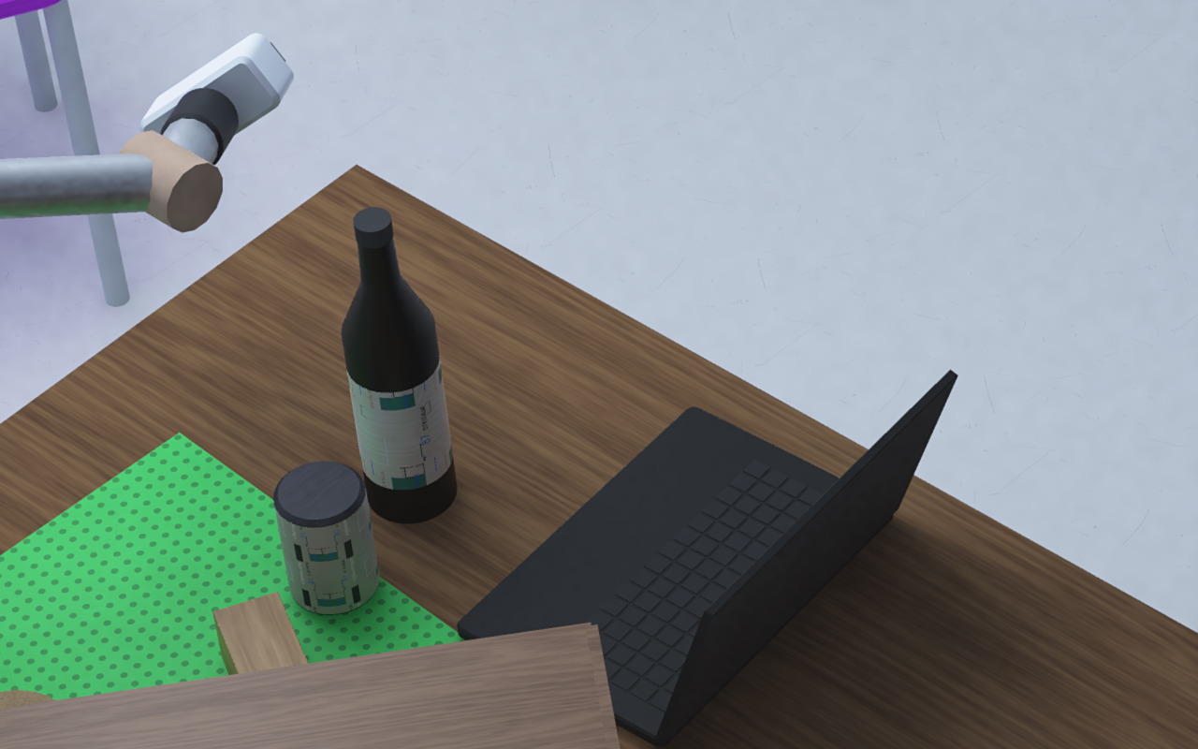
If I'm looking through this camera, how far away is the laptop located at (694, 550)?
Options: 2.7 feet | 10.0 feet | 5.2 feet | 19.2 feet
10.0 feet
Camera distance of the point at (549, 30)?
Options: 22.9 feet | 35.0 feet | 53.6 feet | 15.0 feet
15.0 feet
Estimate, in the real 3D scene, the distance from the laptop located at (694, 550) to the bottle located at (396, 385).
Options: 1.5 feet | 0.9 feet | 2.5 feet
0.9 feet
